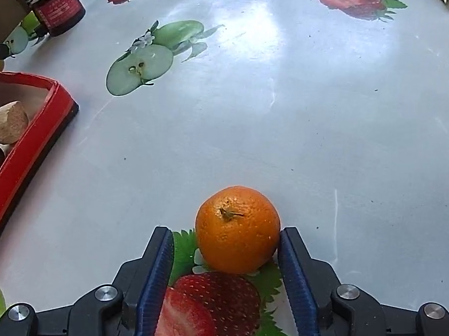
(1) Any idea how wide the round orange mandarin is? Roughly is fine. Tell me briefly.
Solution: Approximately 3cm.
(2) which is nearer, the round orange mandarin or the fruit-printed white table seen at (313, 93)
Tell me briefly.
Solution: That would be the round orange mandarin.
